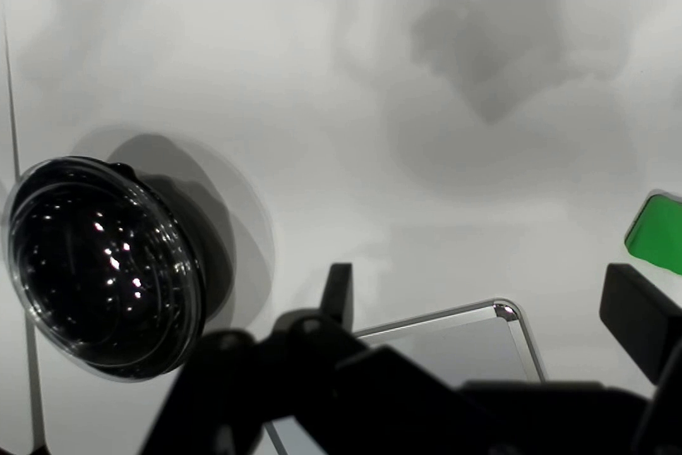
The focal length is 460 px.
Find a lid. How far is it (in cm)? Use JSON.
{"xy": [105, 277], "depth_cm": 53.6}
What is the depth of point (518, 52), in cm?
40.1
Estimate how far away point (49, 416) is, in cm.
76.2
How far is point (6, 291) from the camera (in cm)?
69.9
